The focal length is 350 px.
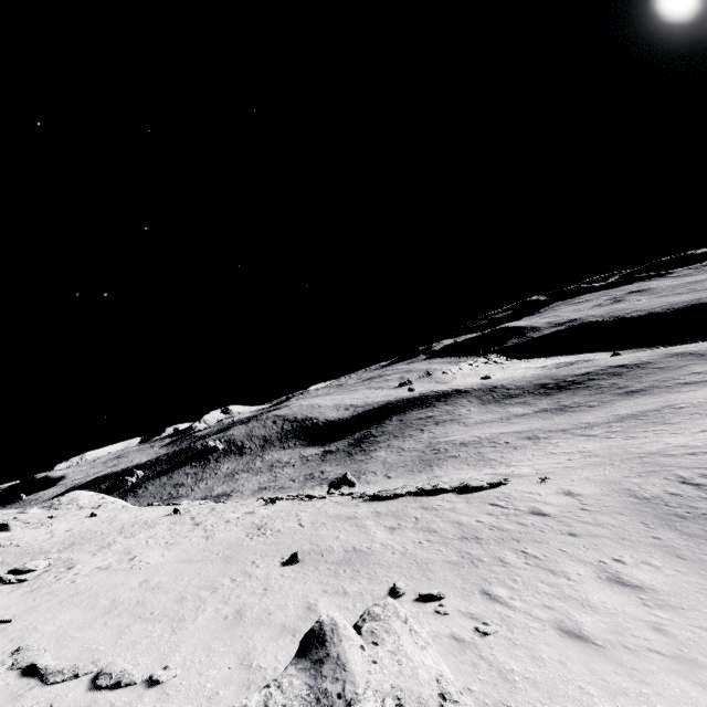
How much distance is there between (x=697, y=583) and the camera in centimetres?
962

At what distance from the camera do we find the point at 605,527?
43.8 ft

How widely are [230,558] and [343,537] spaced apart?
4.73 metres

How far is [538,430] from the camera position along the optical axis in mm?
43875

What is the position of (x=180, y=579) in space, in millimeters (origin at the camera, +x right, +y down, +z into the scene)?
(-6163, 8053, 12602)

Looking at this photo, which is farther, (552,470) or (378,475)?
(378,475)

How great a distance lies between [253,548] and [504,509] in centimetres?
1152

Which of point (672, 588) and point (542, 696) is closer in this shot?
point (542, 696)

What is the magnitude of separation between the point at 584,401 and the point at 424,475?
110ft

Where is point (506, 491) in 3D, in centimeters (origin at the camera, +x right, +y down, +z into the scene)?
(845, 760, 1953)

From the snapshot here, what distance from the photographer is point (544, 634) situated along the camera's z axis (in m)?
8.09

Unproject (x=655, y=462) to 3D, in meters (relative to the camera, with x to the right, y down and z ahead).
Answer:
(17.28, 6.22, 20.22)

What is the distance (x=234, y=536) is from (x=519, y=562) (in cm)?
1307

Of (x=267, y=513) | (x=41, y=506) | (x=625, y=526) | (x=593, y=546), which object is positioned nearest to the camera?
(x=593, y=546)

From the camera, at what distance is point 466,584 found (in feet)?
34.9

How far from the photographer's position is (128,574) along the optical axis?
13352mm

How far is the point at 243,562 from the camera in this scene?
1383 cm

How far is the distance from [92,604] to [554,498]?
18718mm

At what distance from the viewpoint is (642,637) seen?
777 cm

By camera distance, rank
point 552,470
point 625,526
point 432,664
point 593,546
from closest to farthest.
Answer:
point 432,664 < point 593,546 < point 625,526 < point 552,470

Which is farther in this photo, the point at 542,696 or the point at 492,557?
the point at 492,557

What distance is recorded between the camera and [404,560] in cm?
1256

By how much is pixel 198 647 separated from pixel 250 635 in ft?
3.84
